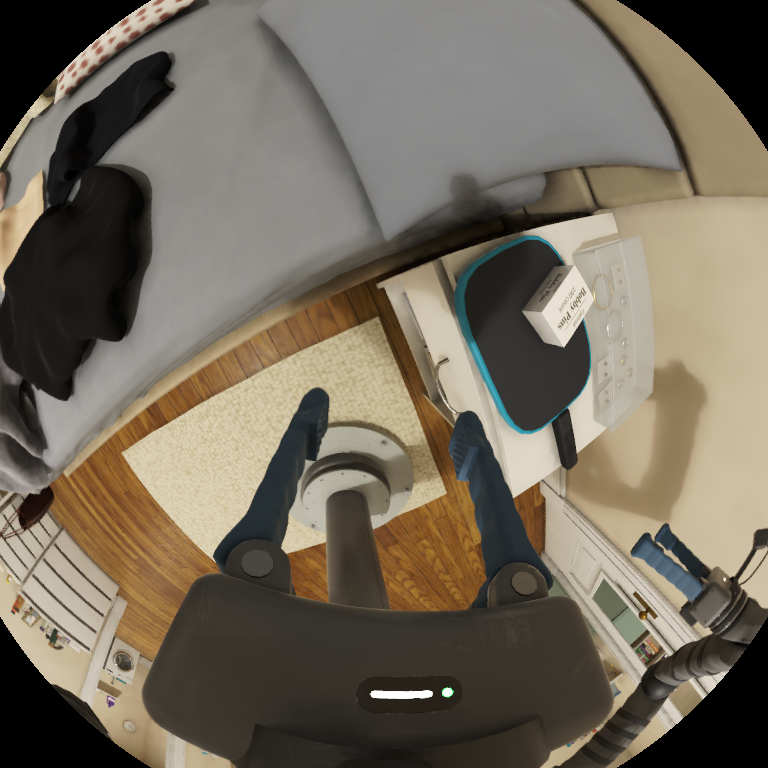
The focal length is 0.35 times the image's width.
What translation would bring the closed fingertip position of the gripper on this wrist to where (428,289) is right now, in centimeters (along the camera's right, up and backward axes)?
(5.8, 15.9, -18.7)

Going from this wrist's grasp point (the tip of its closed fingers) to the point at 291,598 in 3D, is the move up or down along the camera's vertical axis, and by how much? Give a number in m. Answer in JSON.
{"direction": "down", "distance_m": 0.020}

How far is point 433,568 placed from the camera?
131.1cm

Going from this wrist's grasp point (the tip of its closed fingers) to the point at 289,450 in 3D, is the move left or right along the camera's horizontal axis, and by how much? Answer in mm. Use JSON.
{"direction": "left", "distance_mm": 47}

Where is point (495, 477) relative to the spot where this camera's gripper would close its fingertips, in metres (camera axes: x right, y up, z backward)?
(0.048, -0.019, 0.060)

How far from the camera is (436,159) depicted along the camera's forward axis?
0.224 metres

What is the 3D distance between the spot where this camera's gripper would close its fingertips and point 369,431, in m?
0.756

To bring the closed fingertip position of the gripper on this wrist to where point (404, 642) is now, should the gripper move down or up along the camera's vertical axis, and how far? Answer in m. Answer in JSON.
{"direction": "down", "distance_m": 0.025}

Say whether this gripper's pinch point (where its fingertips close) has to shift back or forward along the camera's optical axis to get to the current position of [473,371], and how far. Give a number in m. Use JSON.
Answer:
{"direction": "forward", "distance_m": 0.182}

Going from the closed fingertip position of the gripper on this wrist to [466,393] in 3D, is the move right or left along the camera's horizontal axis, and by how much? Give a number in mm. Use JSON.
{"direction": "right", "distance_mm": 127}

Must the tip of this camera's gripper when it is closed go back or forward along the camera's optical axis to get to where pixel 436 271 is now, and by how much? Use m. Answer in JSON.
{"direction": "forward", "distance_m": 0.134}

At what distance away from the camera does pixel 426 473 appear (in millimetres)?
1059

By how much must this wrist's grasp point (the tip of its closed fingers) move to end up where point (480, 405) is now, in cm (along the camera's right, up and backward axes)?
(13.6, -0.6, -20.2)

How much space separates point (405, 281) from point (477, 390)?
0.226 meters

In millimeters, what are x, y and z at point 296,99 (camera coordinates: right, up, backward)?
(-139, 452, -241)

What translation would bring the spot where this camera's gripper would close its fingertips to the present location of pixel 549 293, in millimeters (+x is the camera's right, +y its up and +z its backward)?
(194, 134, -96)

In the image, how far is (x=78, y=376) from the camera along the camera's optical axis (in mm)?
288

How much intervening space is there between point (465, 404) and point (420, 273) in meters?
0.229

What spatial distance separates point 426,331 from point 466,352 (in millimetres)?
145

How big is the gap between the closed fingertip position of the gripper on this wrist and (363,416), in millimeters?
774
